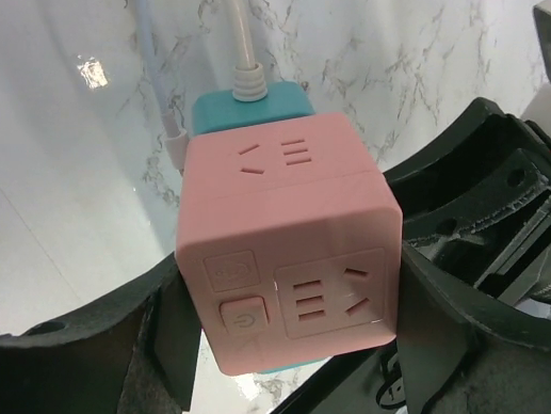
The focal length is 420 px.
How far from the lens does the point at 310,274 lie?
11.2 cm

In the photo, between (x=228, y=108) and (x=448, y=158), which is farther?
(x=448, y=158)

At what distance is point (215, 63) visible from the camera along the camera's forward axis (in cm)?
21.7

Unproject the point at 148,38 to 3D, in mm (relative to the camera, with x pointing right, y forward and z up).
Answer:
(-58, 195, 77)

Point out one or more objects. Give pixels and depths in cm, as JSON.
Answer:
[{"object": "teal strip", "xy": [252, 110], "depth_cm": 16.2}, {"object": "pink cube", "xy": [289, 249], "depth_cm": 10.7}]

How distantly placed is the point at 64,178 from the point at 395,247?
0.154m

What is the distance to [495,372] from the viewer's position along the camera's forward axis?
64 millimetres

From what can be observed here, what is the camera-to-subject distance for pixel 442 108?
34.1cm

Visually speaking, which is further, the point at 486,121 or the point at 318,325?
the point at 486,121

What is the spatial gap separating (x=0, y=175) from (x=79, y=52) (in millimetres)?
61

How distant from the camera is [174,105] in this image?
21.1 centimetres

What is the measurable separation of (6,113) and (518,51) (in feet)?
1.382

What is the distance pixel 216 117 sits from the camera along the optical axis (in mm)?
162

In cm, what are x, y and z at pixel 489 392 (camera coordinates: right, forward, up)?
(3.5, 6.6, -3.0)

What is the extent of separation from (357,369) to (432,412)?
309mm

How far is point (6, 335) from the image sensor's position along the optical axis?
79 mm

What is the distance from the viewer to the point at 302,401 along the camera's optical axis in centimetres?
36.7

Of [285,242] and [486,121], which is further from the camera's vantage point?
[486,121]
